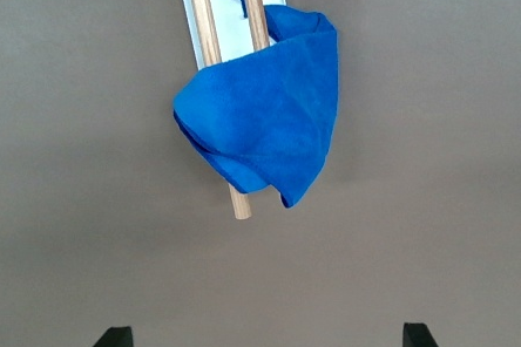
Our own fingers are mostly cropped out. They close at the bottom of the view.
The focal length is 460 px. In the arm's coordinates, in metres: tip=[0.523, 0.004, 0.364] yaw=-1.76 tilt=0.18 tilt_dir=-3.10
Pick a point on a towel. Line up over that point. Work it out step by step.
Towel: pixel (266, 115)
Where the gripper would land: (276, 162)
Error right in the image ~ -0.007 m
Error up in the image ~ 0.040 m
Image right, in the arm's axes = (cos(yaw), sin(yaw)) = (cos(-1.76), sin(-1.76)) = (-0.188, -0.982)
Image up, in the arm's axes = (-sin(yaw), cos(yaw)) = (0.982, -0.188)
Move = error right * image right + error up * image up = -0.007 * (-0.188, -0.982) + 0.040 * (0.982, -0.188) = (0.041, -0.001) m
New position = tip + move = (0.523, 0.004) + (0.041, -0.001) = (0.564, 0.003) m
Length of the move = sqrt(0.041**2 + (-0.001)**2) = 0.041 m
Lined up before the move (within 0.02 m)? 0.041 >= 0.02, so no
